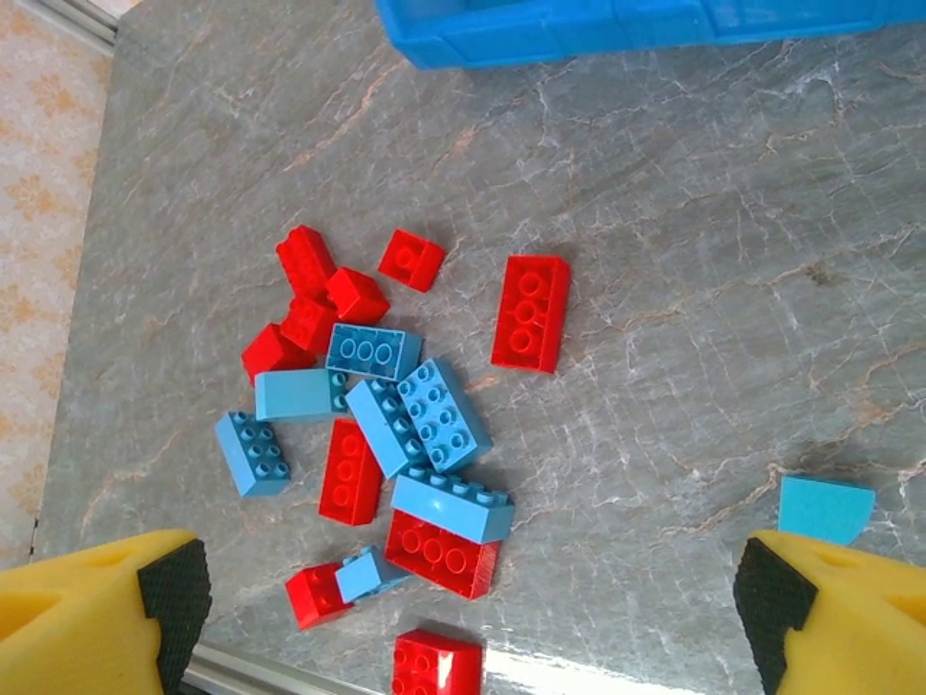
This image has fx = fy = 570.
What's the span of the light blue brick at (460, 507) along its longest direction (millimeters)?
69
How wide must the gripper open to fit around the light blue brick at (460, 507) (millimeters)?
27
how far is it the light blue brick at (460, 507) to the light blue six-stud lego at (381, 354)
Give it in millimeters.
117
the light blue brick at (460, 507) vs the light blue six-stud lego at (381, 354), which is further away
light blue six-stud lego
